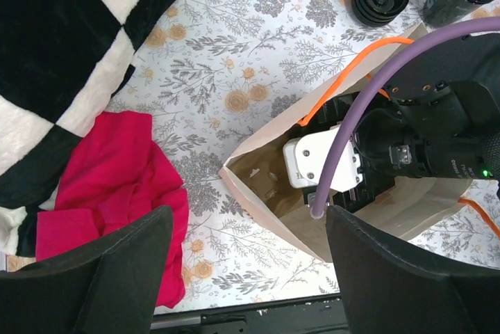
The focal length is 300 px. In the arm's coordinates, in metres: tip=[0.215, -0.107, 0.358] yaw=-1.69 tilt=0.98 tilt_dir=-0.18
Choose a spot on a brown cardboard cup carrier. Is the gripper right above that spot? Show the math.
Brown cardboard cup carrier: at (419, 202)
Where the gripper would land: (234, 204)
Error right in the picture ~ 0.182 m
Error up in the picture ~ 0.004 m
Picture right, in the arm's axes = (cos(yaw), sin(yaw)) = (cos(-1.69), sin(-1.69)) = (-0.119, -0.993)
Picture up, in the arm's axes = (-sin(yaw), cos(yaw)) = (0.993, -0.119)
Move = error right * picture right + error up * picture up = 0.182 * (-0.119, -0.993) + 0.004 * (0.993, -0.119) = (-0.018, -0.181) m
New position = tip + move = (0.215, -0.107) + (-0.018, -0.181) = (0.197, -0.288) m
Length of the move = sqrt((-0.018)**2 + (-0.181)**2) = 0.182 m
Lined up (within 0.02 m)? 0.182 >= 0.02, so no
